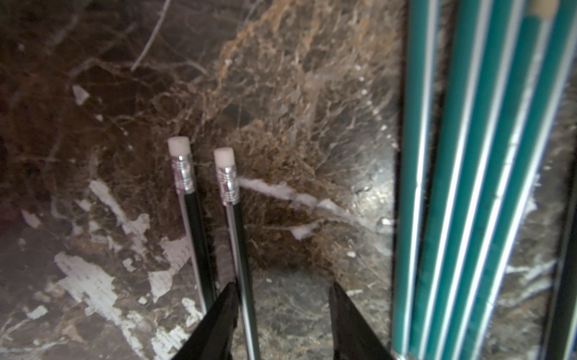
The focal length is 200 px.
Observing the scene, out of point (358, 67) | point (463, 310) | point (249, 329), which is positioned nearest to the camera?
point (358, 67)

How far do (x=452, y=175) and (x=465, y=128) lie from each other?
14mm

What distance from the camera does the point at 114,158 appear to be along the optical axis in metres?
0.083

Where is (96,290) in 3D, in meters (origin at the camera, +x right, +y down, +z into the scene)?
(-0.101, 0.057, 0.111)

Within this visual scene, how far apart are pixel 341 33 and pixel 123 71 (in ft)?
0.244

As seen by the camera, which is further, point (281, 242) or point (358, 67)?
point (281, 242)

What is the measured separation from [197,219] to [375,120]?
75mm

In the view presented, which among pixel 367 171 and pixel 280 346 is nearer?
pixel 367 171

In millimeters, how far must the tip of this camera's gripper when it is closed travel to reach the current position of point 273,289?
5

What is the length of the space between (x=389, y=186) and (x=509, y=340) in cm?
9.4

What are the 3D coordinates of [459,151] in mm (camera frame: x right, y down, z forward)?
(56, -8, 64)

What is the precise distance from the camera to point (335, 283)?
92mm

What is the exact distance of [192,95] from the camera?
0.233 feet

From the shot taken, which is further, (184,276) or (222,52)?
(184,276)

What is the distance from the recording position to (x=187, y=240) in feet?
0.303

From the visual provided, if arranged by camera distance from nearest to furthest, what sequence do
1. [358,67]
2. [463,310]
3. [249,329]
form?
[358,67] < [463,310] < [249,329]

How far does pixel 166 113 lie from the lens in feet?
0.244

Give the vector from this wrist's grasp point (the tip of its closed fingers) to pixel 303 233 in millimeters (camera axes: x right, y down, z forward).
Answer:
(9, -29, -10)

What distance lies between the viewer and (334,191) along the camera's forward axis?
7.8cm

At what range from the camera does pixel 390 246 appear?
8.3 centimetres

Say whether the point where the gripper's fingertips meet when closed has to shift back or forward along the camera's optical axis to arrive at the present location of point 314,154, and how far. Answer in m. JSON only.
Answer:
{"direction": "back", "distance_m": 0.022}

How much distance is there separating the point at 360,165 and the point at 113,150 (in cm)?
9.7

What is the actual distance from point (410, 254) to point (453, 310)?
0.117 feet

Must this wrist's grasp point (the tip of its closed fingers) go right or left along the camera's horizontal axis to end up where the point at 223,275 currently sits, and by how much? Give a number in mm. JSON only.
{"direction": "left", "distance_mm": 28}

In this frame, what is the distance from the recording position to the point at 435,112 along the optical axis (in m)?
0.065

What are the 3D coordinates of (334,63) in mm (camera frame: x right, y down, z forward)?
(16, -34, 63)

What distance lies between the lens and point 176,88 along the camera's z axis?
0.233 feet
